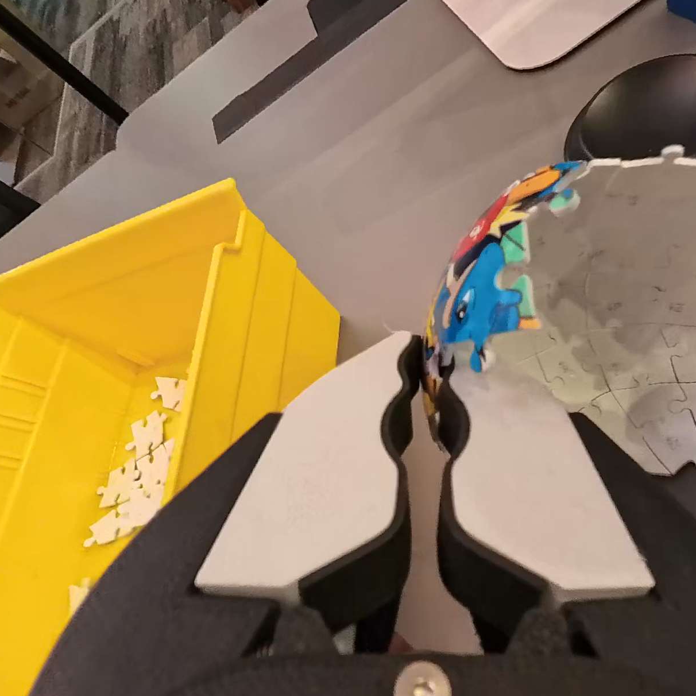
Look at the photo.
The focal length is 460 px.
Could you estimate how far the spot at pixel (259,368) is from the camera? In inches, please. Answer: Maybe 8.3 inches.
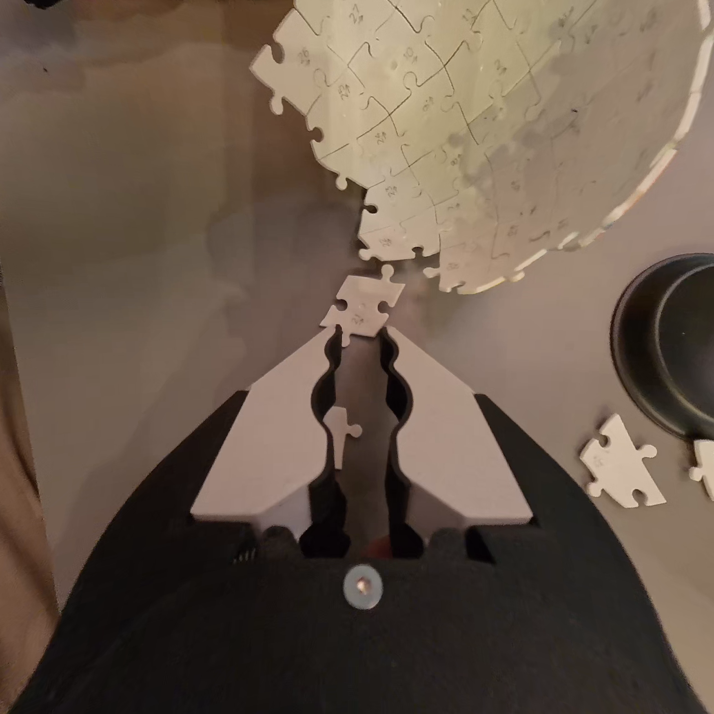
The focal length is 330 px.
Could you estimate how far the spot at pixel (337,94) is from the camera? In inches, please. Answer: Maybe 5.5 inches.
